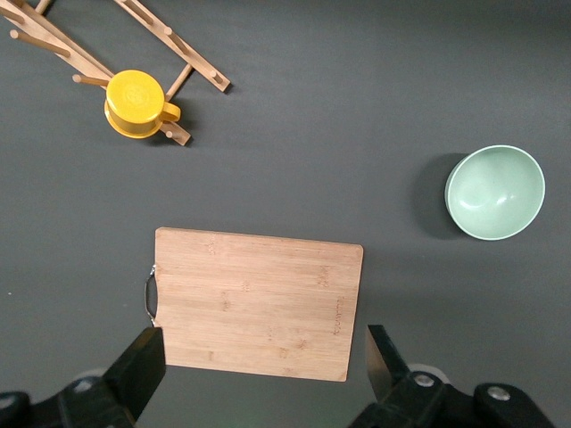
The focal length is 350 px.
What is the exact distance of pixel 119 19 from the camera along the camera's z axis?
50.8cm

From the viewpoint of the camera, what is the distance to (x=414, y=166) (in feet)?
1.754

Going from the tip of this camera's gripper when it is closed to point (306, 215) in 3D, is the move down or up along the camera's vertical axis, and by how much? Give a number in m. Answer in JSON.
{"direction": "up", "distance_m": 0.066}

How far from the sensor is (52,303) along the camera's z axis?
23.17 inches

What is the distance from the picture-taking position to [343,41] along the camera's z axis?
506mm

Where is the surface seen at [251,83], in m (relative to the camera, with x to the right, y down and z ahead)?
(-0.056, -0.203, 0.520)

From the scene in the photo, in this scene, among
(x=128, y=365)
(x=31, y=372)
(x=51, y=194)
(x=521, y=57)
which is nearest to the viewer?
(x=128, y=365)

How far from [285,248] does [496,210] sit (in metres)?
0.327

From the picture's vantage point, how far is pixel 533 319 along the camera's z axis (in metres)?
0.571

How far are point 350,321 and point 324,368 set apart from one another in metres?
0.097

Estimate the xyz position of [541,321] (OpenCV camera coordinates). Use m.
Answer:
(0.421, 0.173, 0.571)

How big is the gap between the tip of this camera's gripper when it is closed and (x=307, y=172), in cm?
40.1

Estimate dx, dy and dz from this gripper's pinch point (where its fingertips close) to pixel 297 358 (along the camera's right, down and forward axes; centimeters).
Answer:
(2.6, 17.6, 41.8)

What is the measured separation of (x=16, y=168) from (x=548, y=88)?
0.832 metres

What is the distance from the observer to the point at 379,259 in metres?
0.560

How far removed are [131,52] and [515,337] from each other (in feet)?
2.516

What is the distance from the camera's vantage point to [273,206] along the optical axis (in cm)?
55.1

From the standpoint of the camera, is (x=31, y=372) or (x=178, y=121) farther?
(x=31, y=372)

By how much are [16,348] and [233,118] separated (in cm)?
55.4

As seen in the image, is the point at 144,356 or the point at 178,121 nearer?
the point at 144,356

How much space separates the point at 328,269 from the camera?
552mm

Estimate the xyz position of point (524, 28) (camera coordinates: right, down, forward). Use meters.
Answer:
(0.342, -0.275, 0.497)

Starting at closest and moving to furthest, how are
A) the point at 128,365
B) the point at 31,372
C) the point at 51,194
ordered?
the point at 128,365, the point at 51,194, the point at 31,372

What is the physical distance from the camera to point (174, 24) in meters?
0.508

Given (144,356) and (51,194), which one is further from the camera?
(51,194)

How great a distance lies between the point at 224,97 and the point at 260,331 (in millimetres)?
379

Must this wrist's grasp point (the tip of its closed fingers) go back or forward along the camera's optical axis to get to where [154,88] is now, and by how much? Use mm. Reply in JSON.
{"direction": "forward", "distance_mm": 268}
